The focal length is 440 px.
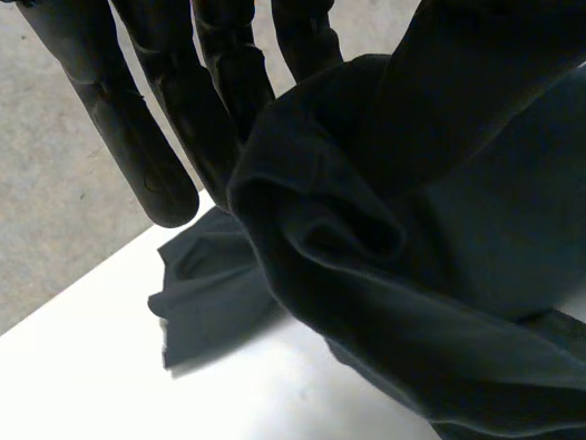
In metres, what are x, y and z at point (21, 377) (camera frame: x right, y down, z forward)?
(-0.313, 0.181, 0.496)

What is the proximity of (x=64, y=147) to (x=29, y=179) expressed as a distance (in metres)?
0.067

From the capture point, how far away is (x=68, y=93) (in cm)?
62.0

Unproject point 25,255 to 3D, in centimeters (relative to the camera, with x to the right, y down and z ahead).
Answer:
(-39.5, 5.3, 63.5)

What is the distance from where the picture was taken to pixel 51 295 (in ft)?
2.164

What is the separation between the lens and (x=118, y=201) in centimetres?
68.0

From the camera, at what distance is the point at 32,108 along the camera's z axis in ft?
1.981

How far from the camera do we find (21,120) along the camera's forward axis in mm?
601

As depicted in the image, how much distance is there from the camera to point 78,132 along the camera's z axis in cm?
63.5

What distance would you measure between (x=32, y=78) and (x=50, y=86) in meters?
0.023

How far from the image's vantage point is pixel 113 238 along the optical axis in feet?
2.252

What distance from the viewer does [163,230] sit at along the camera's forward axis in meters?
0.668

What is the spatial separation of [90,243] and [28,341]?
6.48 inches

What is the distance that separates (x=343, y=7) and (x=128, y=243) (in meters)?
0.561

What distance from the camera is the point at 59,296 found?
25.62 inches

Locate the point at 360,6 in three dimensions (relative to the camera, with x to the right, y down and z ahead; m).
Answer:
(0.124, -0.396, 0.805)

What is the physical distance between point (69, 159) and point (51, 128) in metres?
0.049

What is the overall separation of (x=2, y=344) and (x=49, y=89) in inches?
14.50
